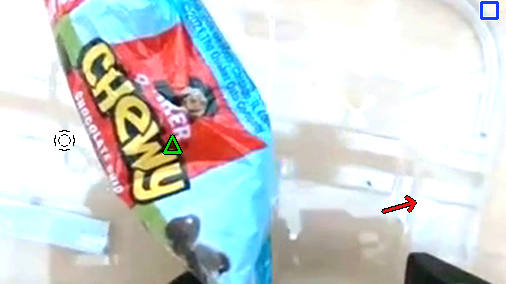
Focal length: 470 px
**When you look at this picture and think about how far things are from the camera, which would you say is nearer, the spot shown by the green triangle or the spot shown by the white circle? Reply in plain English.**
The nearer one is the spot shown by the green triangle.

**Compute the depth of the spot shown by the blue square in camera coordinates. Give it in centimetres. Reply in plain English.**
About 13.8cm.

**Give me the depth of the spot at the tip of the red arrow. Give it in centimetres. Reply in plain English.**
I'd say 13.2cm.

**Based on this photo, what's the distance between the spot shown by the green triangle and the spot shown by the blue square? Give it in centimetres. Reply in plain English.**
About 11.0cm.

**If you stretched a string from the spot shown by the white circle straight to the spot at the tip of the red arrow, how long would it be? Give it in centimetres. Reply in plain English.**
~9.8cm

